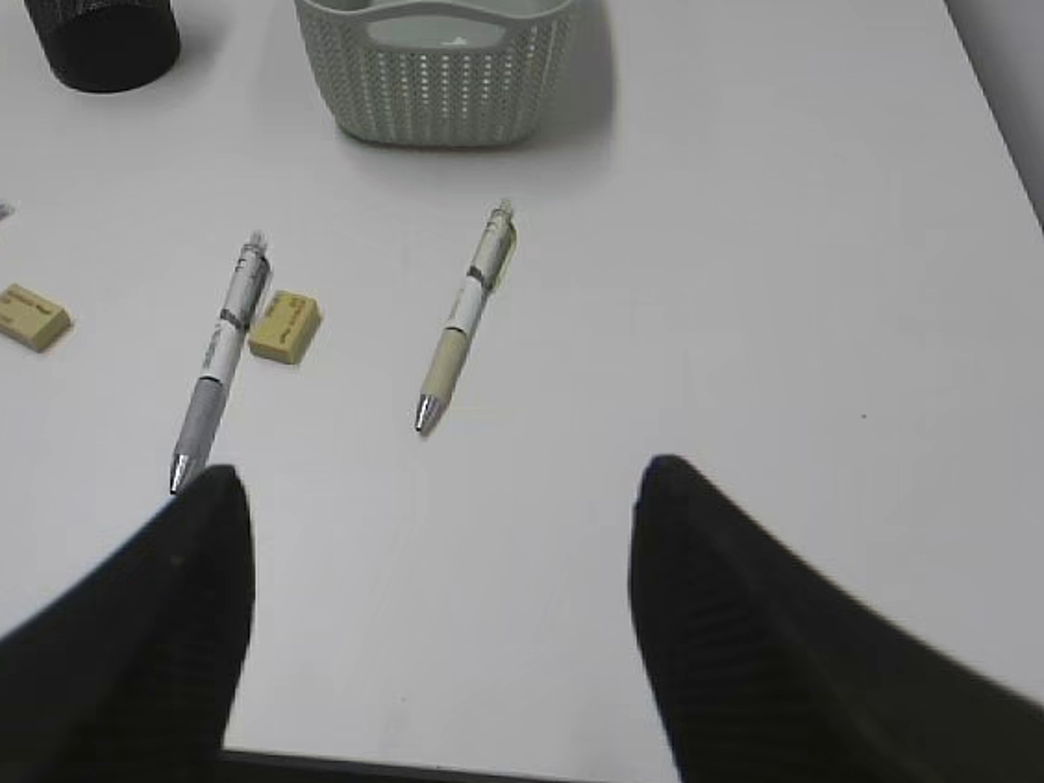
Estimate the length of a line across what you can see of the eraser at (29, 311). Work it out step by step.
Physical size ≈ 2.2 cm
Edge pixels: (16, 339), (38, 296)
Apparent size = sqrt((38 - 16)^2 + (339 - 296)^2) = 48 px
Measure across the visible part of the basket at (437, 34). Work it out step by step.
Physical size ≈ 13.3 cm
Edge pixels: (304, 39), (571, 39)
Apparent size = 571 - 304 = 267 px
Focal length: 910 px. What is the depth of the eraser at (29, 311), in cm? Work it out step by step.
Distance from the camera = focal length * physical size / apparent size = 910 * 2.2 / 48 = 41.7 cm
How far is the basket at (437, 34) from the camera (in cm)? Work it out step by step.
Distance from the camera = focal length * physical size / apparent size = 910 * 13.3 / 267 = 45.3 cm
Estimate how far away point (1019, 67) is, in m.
0.53
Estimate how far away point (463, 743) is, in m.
0.32
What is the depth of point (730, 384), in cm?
40.7
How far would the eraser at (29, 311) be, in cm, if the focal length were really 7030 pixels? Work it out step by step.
Distance from the camera = focal length * physical size / apparent size = 7030 * 2.2 / 48 = 322.2 cm
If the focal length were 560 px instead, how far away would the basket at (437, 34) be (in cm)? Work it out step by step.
Distance from the camera = focal length * physical size / apparent size = 560 * 13.3 / 267 = 27.9 cm
